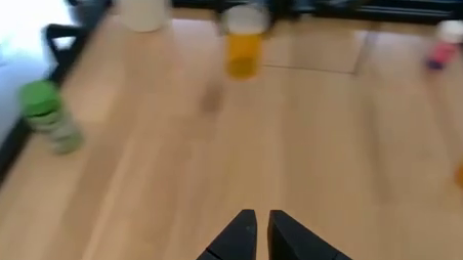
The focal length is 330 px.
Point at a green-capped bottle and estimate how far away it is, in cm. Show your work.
Position in the image: (46, 114)
Opposite edges: (30, 83), (66, 152)
Size in the image = √((66 - 30)² + (152 - 83)²) = 78 px
Real size ≈ 10.2 cm
Distance from the camera = focal length × real size / size in the image = 330 × 10.2 / 78 = 43.2 cm
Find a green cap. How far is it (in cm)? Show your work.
Position in the image: (39, 94)
Opposite edges: (35, 81), (43, 114)
Size in the image = √((43 - 35)² + (114 - 81)²) = 34 px
Real size ≈ 4.5 cm
Distance from the camera = focal length × real size / size in the image = 330 × 4.5 / 34 = 43.7 cm
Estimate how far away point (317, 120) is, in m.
0.519
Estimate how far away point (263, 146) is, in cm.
48.6
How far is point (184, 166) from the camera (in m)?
0.467
